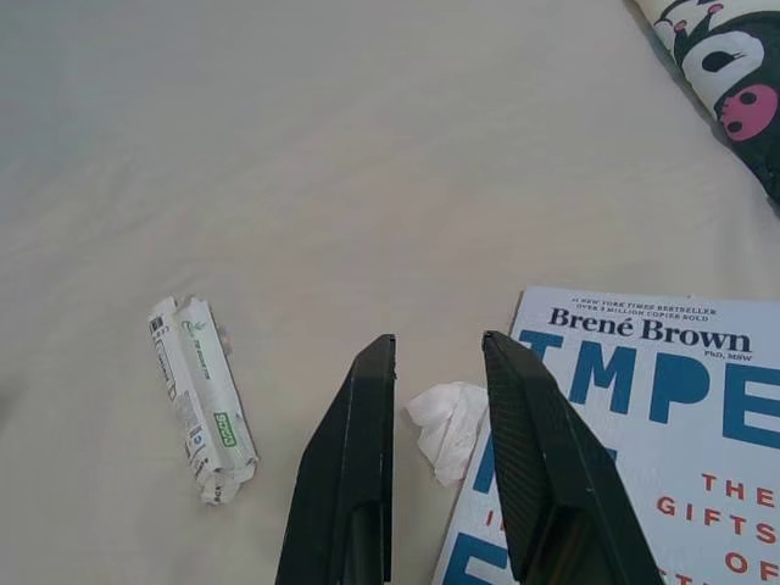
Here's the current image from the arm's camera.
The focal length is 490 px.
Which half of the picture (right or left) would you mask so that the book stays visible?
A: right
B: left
B
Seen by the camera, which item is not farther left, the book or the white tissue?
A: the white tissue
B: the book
B
